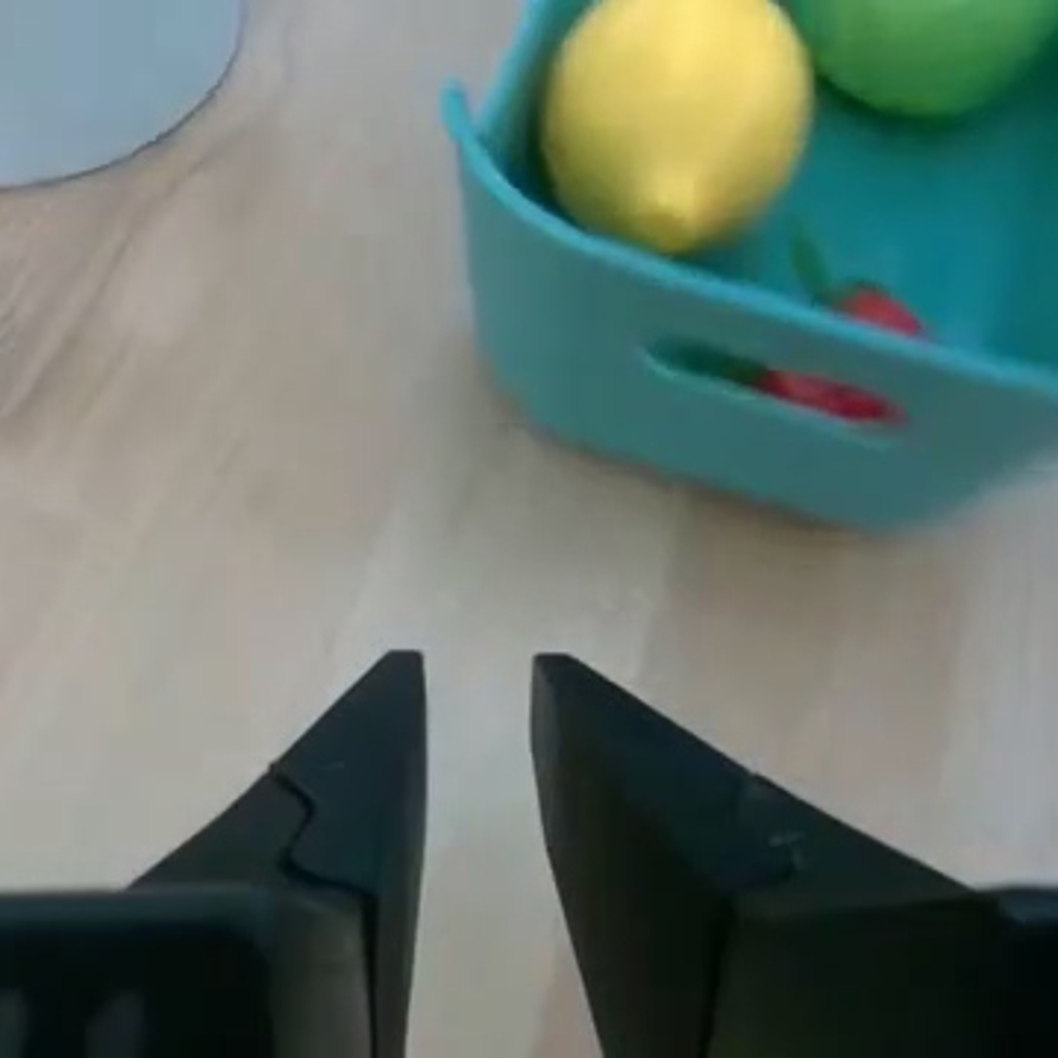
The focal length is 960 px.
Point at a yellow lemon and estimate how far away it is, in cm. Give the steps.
Position in the image: (680, 83)
Opposite edges: (542, 126), (809, 126)
Size in pixels = 809 - 542 = 267 px
Actual size ≈ 4.3 cm
Depth = focal length × actual size / size in pixels = 960 × 4.3 / 267 = 15.5 cm
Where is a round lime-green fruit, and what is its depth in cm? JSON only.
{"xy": [924, 57], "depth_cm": 16.3}
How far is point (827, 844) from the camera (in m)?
0.064
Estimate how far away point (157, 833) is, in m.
0.139
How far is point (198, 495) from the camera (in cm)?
16.1
